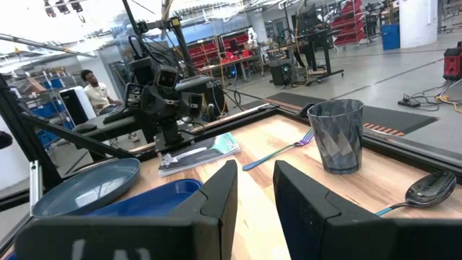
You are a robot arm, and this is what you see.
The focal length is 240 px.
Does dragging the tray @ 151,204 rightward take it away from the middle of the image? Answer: No.
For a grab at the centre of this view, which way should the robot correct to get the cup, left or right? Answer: Right.
